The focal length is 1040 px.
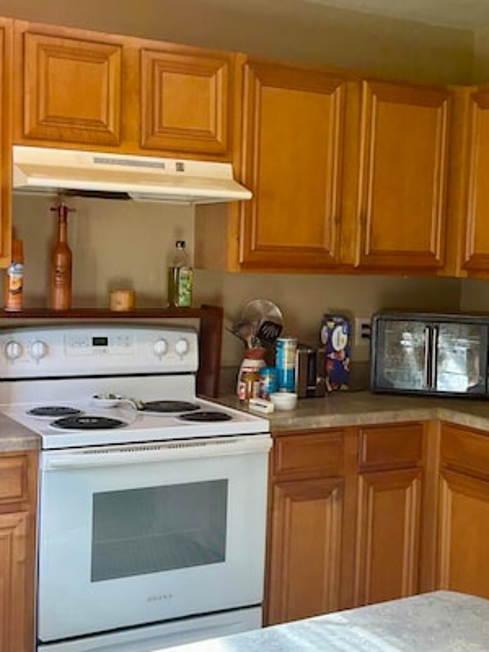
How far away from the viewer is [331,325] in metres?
4.15

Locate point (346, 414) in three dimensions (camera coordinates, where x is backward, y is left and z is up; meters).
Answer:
(-3.61, -0.36, -0.31)

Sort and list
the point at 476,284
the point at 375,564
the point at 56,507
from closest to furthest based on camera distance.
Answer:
the point at 56,507
the point at 375,564
the point at 476,284

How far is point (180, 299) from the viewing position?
386 centimetres

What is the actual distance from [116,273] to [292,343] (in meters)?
0.69

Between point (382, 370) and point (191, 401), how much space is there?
0.78 m

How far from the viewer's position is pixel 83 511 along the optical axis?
3.16 meters

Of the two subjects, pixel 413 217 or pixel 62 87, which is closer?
pixel 62 87

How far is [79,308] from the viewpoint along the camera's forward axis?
3693 mm

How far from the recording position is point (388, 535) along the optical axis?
3.78 metres

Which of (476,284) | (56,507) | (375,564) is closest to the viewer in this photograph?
(56,507)

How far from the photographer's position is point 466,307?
15.0 ft

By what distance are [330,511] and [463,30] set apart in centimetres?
221

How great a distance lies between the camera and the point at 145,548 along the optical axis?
130 inches

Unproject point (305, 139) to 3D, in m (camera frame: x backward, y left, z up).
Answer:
(-3.75, -0.22, 0.67)

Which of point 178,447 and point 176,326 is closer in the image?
point 178,447

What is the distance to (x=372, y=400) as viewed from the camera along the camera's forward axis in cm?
392

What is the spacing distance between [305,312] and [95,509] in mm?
1382

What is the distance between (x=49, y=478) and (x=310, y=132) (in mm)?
1545

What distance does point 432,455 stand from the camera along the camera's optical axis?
3818 mm

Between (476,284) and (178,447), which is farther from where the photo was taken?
(476,284)

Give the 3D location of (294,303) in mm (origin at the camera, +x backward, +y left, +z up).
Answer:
(-4194, -202, 88)

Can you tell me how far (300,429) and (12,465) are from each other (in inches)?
38.2
